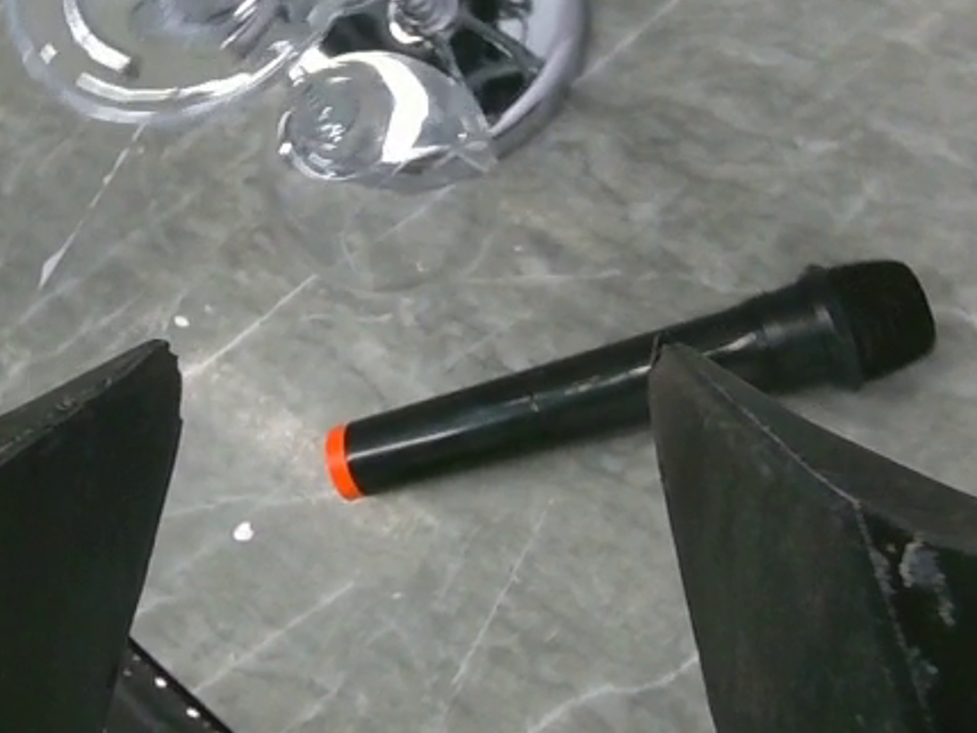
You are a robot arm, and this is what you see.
| the orange cap from gripper fingertips | 239 millimeters |
